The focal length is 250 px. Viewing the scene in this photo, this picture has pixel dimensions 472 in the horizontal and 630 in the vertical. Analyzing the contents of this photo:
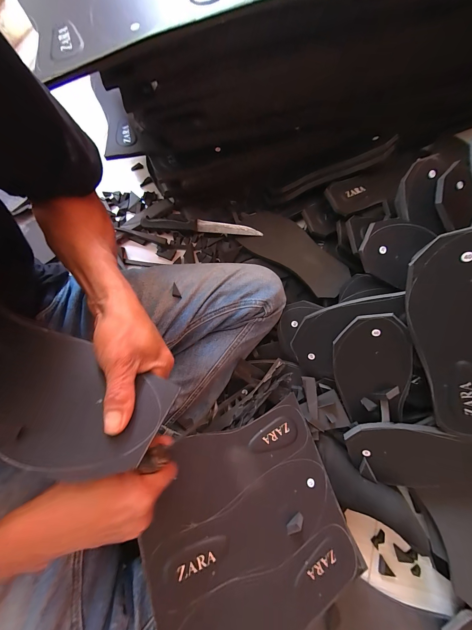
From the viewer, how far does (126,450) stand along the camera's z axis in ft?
0.662

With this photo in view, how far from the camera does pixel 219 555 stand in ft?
0.994

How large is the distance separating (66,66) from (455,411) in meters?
0.620

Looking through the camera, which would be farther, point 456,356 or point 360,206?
point 360,206

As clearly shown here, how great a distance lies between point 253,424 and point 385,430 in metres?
0.191

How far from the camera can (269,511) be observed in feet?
1.106

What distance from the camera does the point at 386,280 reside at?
368mm

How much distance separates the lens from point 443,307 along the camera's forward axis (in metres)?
0.301

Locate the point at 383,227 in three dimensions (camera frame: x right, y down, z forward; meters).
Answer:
(0.217, -0.128, 0.362)

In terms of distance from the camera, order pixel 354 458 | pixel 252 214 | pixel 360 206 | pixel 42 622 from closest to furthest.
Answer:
pixel 42 622 → pixel 354 458 → pixel 360 206 → pixel 252 214

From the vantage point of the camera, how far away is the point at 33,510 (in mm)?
191

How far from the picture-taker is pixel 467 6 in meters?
0.359

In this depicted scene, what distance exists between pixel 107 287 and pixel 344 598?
56.4 centimetres

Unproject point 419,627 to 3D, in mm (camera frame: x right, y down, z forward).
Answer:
(277, 470, 372)

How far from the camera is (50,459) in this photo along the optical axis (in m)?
0.189

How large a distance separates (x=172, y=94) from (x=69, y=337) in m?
0.405

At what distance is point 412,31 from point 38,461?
2.345 feet

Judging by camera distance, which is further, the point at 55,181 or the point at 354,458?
the point at 354,458

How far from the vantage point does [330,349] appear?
0.385 m

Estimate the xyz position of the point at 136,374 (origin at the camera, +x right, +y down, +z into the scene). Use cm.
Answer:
(-9.1, 5.5, 22.7)

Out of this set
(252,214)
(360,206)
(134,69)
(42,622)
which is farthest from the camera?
(252,214)

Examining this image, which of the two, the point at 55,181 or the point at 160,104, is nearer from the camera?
the point at 55,181

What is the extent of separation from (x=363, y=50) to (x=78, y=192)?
1.618ft
